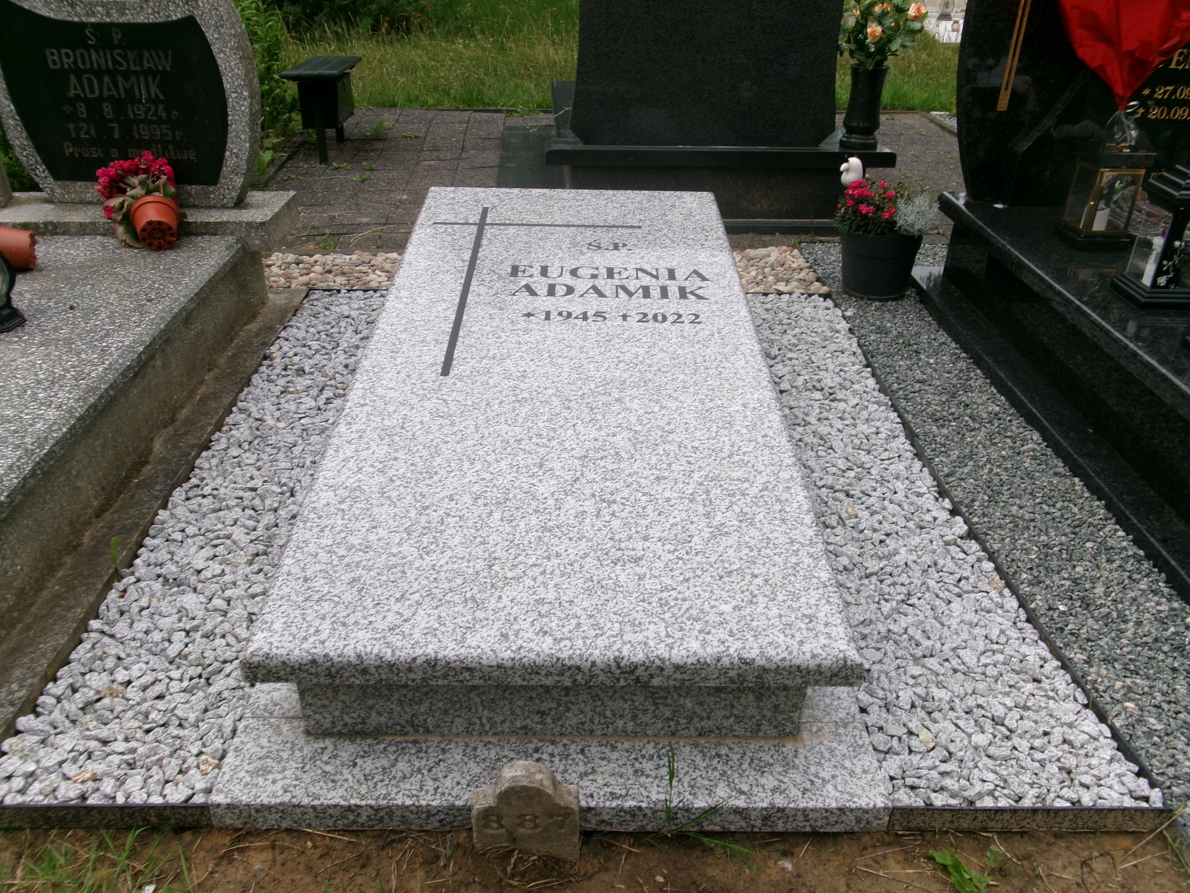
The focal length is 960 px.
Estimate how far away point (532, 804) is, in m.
1.304
